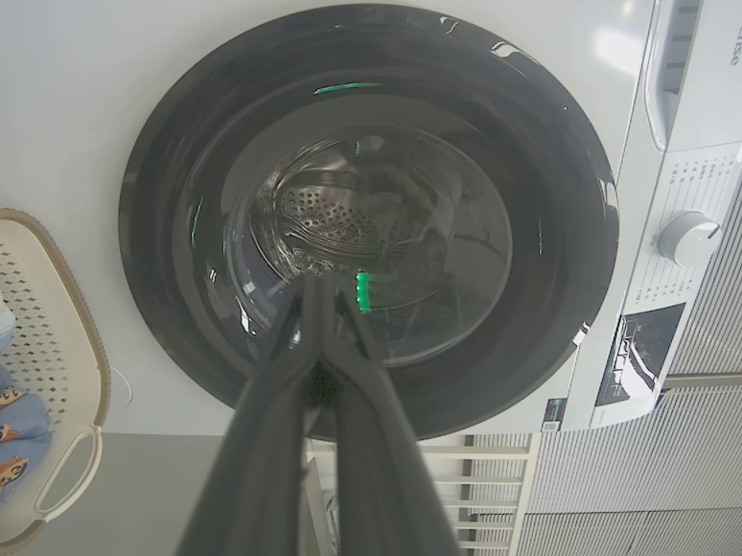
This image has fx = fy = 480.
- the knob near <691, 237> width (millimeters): 52
